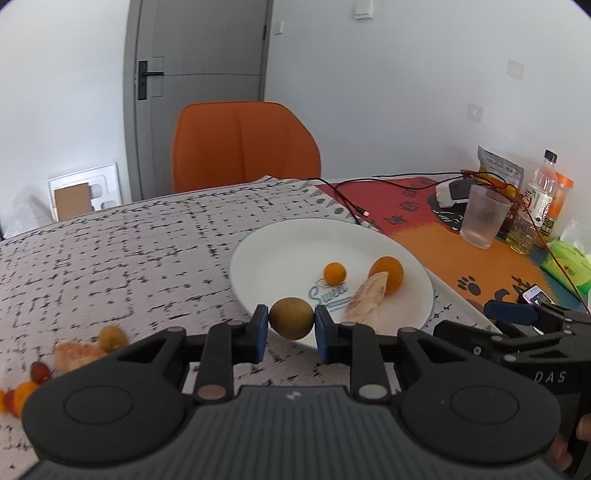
peeled pomelo segment pixel - (366, 298)
pixel of the round brown-green fruit - (291, 318)
the surface at (291, 438) range from camera - 4.5 cm.
the orange chair depth - 77.8 cm.
